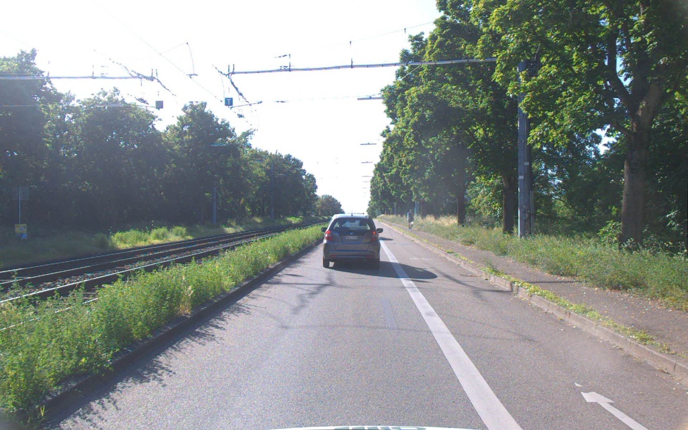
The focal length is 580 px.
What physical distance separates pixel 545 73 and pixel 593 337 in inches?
410

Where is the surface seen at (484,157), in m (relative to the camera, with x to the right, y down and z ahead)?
(5.78, -2.23, 24.84)

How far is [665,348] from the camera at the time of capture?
6.30 m

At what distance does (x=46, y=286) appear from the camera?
520 inches

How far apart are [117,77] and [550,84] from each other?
1701 cm

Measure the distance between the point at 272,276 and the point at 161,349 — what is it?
25.3 ft

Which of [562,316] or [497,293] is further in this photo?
[497,293]

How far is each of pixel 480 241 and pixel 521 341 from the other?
1730 centimetres

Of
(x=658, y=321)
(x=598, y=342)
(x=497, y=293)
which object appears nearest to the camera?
(x=598, y=342)

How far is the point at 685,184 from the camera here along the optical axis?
2160 cm

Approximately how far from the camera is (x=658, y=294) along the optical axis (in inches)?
384

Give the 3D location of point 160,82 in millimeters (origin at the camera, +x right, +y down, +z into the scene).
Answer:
(-7900, -5118, 24131)

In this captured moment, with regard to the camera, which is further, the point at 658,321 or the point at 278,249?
the point at 278,249

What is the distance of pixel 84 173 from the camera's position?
5023 centimetres

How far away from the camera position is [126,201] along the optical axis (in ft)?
192

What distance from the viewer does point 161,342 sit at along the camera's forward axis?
6534mm

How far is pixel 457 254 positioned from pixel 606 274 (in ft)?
31.0

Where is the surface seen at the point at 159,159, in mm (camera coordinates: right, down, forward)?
(-17858, -4672, 54420)

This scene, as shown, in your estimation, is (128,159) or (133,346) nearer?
(133,346)

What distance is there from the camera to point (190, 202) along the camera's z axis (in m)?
79.5

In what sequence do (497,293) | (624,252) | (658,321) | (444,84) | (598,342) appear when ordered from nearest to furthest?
(598,342) → (658,321) → (497,293) → (624,252) → (444,84)

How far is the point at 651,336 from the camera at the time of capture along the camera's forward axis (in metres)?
6.82

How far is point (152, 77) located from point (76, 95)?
105ft
